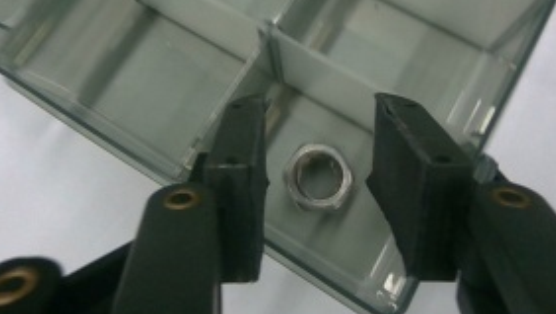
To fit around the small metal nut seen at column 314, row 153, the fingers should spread 2.2 cm.
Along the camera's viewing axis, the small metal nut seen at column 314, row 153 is 14.4 cm out.
